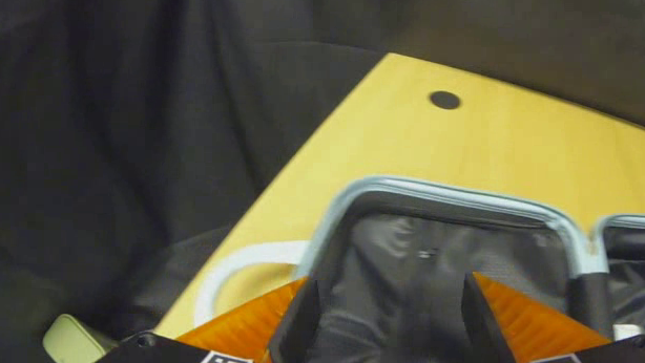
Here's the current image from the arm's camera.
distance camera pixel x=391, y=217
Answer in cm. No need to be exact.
30cm
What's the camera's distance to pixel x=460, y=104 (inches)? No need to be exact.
19in
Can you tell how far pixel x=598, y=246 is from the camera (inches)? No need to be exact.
8in
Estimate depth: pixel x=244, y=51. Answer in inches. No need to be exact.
26in
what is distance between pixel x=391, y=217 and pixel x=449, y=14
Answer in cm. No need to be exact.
43cm
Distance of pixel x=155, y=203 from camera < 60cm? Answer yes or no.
no
